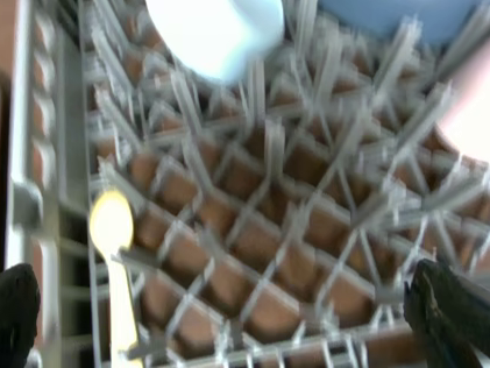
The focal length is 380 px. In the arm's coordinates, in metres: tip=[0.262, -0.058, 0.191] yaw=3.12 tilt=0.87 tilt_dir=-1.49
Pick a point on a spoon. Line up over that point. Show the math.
Spoon: at (109, 224)
Going straight down, the gripper lands at: (250, 318)
Error right in the picture ≈ -0.101 m
Error up in the picture ≈ 0.064 m
Picture right, in the arm's axes = (cos(yaw), sin(yaw)) = (cos(3.12), sin(3.12)) = (-1.000, 0.022)
Picture up, in the arm's axes = (-sin(yaw), cos(yaw)) = (-0.022, -1.000)
Move = error right · picture right + error up · picture up = -0.101 · (-1.000, 0.022) + 0.064 · (-0.022, -1.000) = (0.100, -0.066) m
Target = tip + move = (0.262, -0.058) + (0.100, -0.066) = (0.362, -0.124) m
Distance to move = √(0.100² + (-0.066)²) = 0.120 m
Lined up before moving (within 0.02 m)? 0.120 ≥ 0.02, so no
